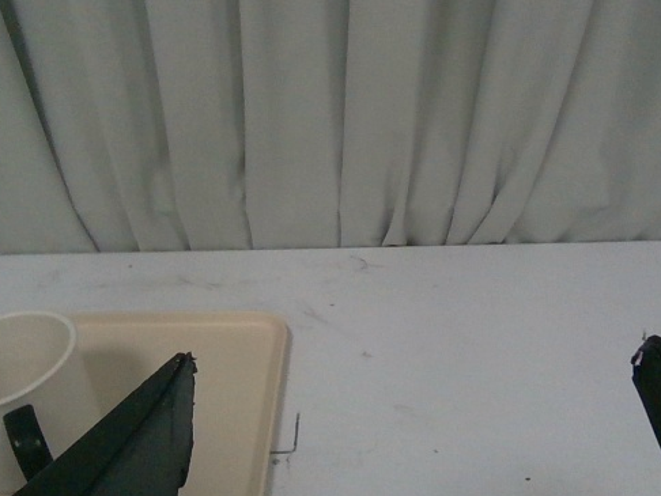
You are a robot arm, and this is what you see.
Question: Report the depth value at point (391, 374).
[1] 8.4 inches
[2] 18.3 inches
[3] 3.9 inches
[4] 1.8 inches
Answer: [2]

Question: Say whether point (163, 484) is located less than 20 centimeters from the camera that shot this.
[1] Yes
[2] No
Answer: [1]

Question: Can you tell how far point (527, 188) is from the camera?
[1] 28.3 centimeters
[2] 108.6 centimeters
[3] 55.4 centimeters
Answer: [3]

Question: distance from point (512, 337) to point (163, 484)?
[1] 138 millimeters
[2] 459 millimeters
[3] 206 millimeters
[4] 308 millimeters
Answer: [2]

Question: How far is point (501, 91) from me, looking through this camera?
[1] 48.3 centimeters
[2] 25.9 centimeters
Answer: [1]

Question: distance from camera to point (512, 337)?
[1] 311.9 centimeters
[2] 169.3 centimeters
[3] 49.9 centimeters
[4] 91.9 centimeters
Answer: [3]

